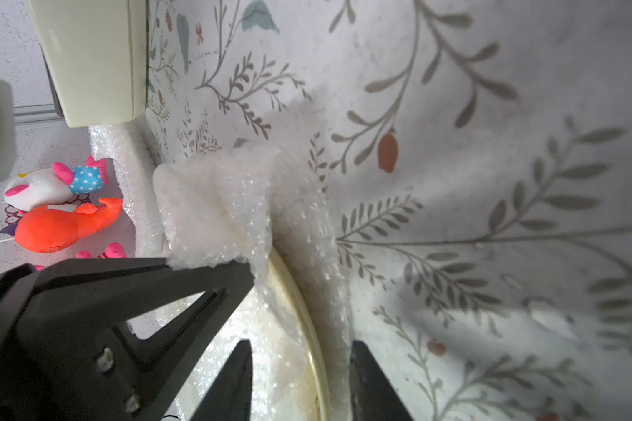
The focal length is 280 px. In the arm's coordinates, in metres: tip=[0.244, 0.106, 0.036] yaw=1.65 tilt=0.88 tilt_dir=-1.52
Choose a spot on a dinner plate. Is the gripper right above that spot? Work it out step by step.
Dinner plate: pixel (317, 370)
Going straight down, the gripper lands at: (363, 310)
Gap right in the image ≈ -0.010 m
Gap up in the image ≈ -0.032 m
Image right, in the arm's axes = (cos(yaw), sin(yaw)) = (cos(1.65), sin(1.65)) = (-0.079, 0.997)
Image up, in the arm's axes = (-sin(yaw), cos(yaw)) = (-0.997, -0.079)
Move = gap right · image right + gap up · image up = -0.010 · (-0.079, 0.997) + (-0.032) · (-0.997, -0.079) = (0.033, -0.007) m
New position = tip + move = (0.244, 0.106) + (0.033, -0.007) = (0.277, 0.099) m
Length of the move = √(0.033² + (-0.007)²) = 0.034 m
Lined up (within 0.02 m)? 0.034 ≥ 0.02, so no
